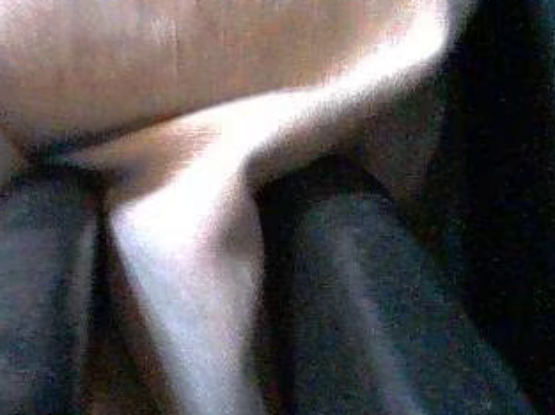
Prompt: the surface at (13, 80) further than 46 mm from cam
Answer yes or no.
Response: yes

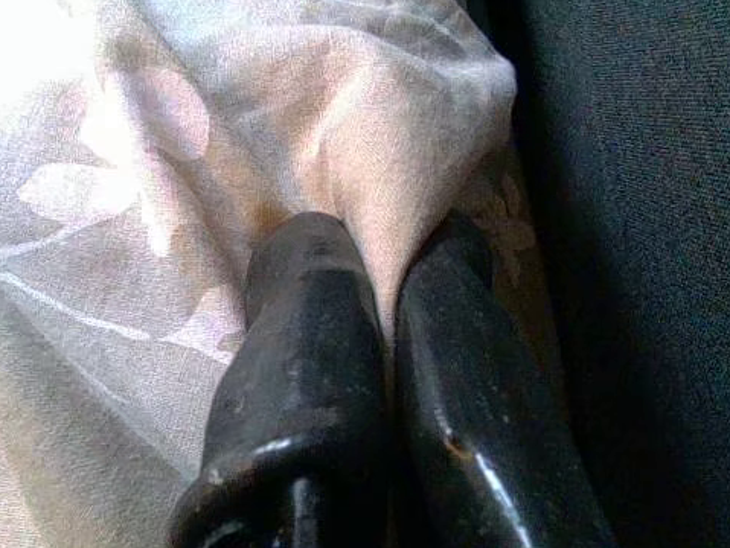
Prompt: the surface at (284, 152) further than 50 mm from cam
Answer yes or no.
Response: yes

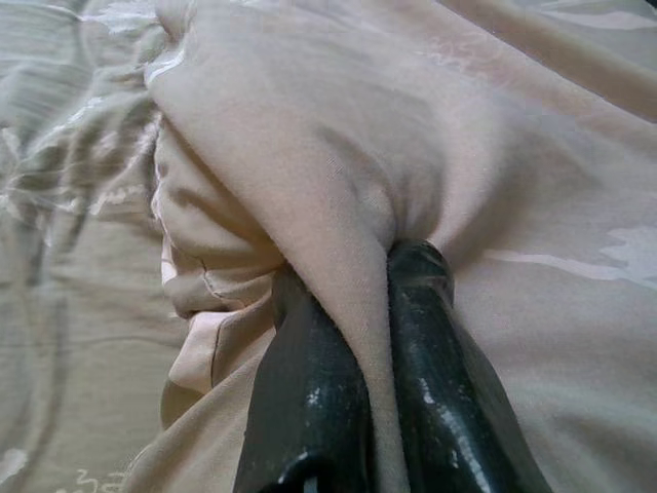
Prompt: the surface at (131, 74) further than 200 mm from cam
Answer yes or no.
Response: yes

